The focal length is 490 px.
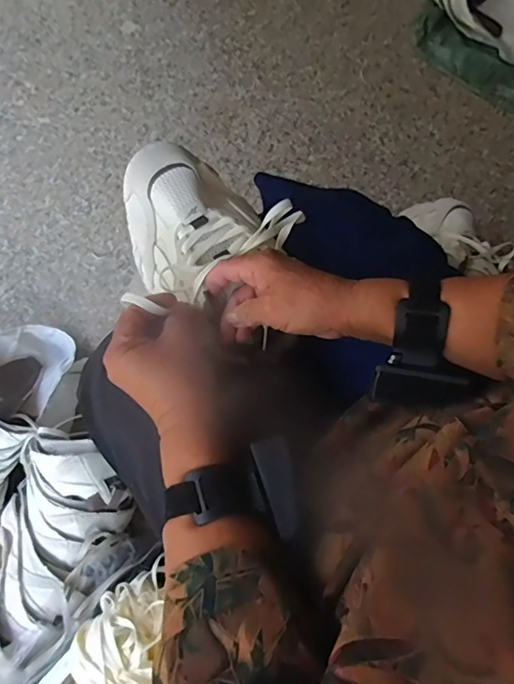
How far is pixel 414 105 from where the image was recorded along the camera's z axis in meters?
0.996

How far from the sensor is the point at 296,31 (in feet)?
3.501

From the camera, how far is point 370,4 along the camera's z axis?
1.106 meters

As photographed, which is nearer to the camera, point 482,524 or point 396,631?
point 396,631

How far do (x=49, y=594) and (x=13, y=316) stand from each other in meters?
0.467

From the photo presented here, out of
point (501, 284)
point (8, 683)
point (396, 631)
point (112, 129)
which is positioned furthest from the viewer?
point (112, 129)

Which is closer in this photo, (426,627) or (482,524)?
(426,627)

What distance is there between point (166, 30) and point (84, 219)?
482 mm

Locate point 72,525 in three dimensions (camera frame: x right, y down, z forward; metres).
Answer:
(-0.253, 0.252, 0.684)

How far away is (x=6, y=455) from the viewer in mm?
736

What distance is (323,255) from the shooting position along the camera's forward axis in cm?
47.0

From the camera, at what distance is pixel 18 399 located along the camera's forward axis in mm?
769

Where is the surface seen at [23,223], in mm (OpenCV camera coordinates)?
(-441, -225, 931)

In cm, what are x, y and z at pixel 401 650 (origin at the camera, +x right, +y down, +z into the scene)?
(6.1, 12.9, 20.8)

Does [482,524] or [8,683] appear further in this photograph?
[8,683]

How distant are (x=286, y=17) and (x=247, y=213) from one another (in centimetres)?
85.0

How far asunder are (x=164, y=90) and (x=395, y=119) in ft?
1.558

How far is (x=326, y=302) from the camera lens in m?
0.363

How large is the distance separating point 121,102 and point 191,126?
15.5 cm

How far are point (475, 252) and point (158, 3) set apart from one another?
0.904 metres

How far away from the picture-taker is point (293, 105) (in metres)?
0.997

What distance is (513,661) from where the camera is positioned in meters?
0.183

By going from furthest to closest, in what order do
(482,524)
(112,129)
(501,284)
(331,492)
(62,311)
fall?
1. (112,129)
2. (62,311)
3. (331,492)
4. (501,284)
5. (482,524)
